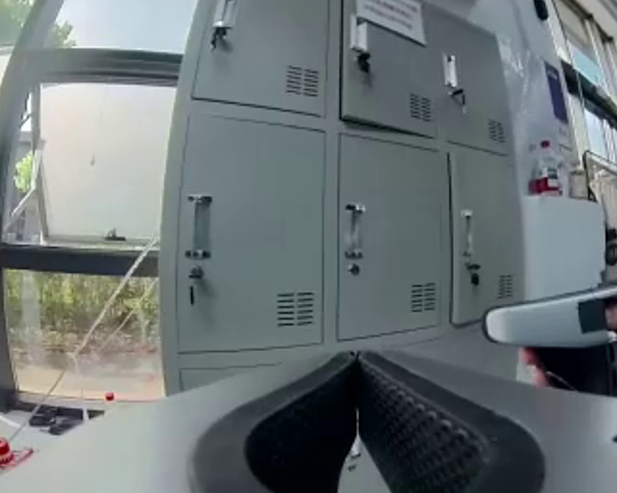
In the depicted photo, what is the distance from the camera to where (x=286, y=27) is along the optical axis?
1.705 feet

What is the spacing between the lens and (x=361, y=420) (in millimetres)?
105

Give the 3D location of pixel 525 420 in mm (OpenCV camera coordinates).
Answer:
(51, 45, 55)

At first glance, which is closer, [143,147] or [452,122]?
[452,122]

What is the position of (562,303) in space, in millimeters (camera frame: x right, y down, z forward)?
(146, 38, 132)

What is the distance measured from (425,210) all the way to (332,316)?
31.5 cm

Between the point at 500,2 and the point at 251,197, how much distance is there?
7.307ft

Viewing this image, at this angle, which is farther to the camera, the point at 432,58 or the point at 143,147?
the point at 143,147

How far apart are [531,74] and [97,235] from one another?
1931 millimetres

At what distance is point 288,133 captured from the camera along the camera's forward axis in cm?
53.3

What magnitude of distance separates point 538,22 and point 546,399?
2.826 m

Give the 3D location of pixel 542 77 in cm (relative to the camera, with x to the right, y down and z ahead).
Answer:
(99.3, -71.2, 87.6)

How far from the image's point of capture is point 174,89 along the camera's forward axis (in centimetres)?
114.2

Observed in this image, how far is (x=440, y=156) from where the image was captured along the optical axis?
2.081 ft

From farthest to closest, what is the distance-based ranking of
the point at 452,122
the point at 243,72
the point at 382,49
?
1. the point at 452,122
2. the point at 382,49
3. the point at 243,72

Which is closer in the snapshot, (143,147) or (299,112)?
(299,112)

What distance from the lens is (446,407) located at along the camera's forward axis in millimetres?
68

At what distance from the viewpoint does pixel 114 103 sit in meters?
1.074

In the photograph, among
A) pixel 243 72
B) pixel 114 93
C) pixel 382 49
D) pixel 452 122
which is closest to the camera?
pixel 243 72

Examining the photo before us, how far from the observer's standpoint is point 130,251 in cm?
111.7

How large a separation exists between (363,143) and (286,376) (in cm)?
56.2

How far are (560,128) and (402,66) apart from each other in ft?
5.867

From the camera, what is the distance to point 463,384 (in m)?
0.078
